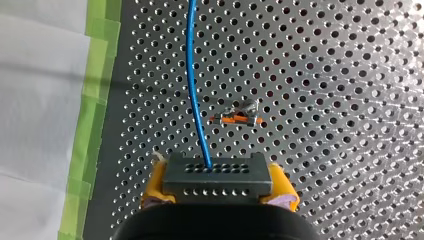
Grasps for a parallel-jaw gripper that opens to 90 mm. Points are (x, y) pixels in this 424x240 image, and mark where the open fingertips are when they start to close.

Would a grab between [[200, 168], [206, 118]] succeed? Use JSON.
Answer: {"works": false, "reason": "finger_hits_object"}

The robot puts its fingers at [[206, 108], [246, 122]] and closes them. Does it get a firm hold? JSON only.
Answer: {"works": false, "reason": "finger_hits_object"}

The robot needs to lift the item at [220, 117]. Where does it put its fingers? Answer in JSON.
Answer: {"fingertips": [[238, 134], [240, 97]]}

